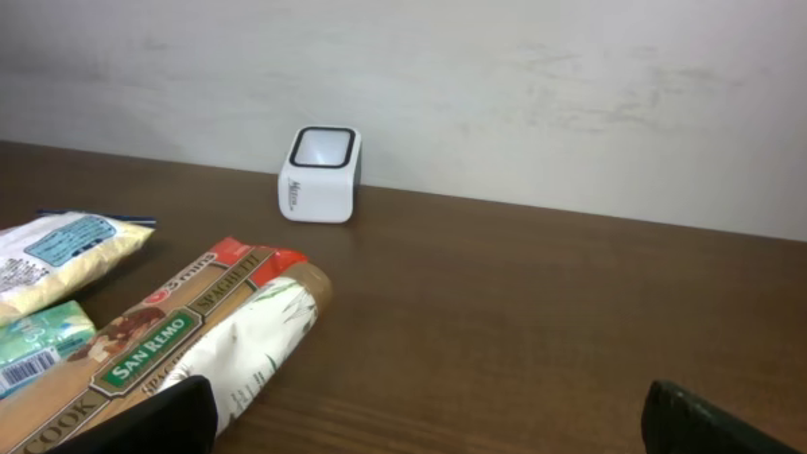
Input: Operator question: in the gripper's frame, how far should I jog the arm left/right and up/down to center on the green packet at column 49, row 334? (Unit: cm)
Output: It's 25.9 centimeters to the left and 11.0 centimeters down in the gripper's frame.
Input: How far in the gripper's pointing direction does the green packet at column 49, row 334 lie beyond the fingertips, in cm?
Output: Something like 16.8 centimeters.
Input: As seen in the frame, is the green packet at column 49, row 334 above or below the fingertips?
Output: In the frame, the green packet at column 49, row 334 is above the fingertips.
